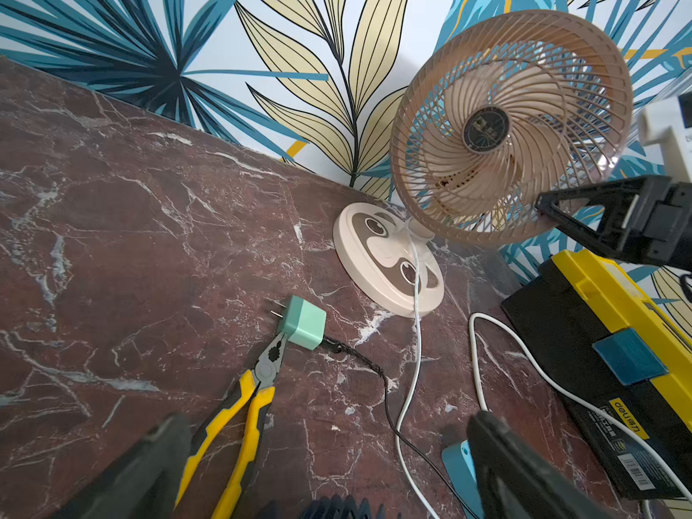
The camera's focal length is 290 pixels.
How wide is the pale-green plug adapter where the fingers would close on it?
0.046m
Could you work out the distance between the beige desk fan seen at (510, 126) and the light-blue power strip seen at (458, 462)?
0.365m
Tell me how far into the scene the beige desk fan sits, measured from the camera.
0.350m
